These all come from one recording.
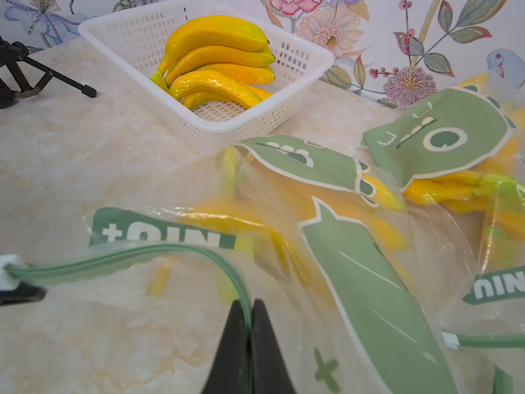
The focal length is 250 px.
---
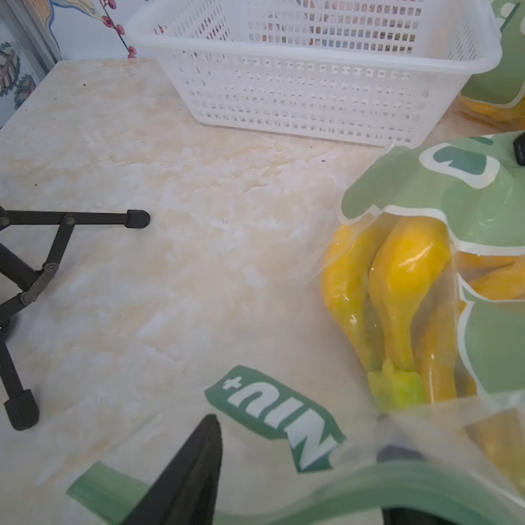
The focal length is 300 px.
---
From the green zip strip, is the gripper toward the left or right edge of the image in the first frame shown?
Left.

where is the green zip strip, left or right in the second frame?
Right.

